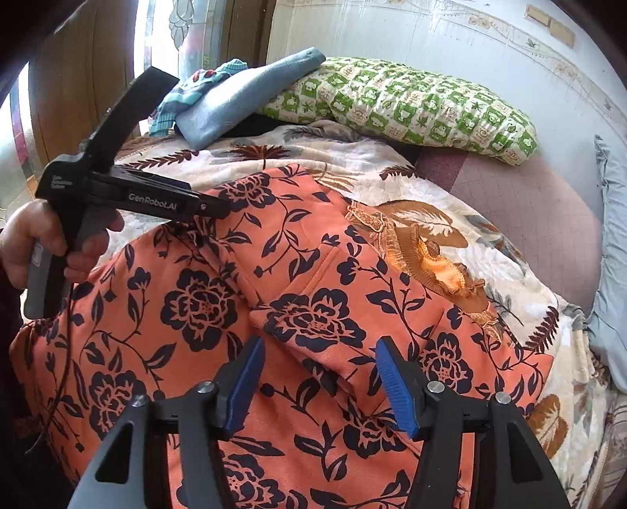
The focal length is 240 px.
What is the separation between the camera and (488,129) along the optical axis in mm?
283

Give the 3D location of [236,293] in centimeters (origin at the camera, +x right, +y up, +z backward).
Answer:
(-7.3, -1.5, -20.6)

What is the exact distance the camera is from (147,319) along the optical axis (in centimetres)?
16.5

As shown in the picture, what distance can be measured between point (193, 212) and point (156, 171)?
0.948 ft

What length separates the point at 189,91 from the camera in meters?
0.357

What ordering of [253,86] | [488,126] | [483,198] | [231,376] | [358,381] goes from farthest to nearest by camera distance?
[483,198], [253,86], [488,126], [358,381], [231,376]

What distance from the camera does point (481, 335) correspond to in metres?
0.217

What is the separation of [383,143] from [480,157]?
20.5cm

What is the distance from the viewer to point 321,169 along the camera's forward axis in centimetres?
37.2

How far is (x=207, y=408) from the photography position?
6.5 centimetres

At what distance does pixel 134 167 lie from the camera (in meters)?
0.318

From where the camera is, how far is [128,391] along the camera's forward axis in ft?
0.419

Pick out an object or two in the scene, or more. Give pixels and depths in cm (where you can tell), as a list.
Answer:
- green-and-white checked pillow (412, 106): 32.8 cm
- garment (188, 313): 17.7 cm
- mauve sheet (529, 204)

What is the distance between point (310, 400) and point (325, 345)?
0.048m

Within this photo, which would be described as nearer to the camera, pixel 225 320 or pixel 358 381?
pixel 358 381

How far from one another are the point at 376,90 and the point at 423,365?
45.4cm

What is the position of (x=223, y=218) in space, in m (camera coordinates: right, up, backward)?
(-0.087, 0.053, -0.207)

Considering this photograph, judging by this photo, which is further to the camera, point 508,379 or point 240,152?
point 240,152
